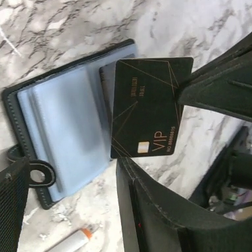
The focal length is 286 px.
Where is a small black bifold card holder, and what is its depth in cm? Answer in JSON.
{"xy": [62, 125], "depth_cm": 22.5}
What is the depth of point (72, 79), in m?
0.229
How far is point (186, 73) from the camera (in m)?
0.208
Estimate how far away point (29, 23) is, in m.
0.209
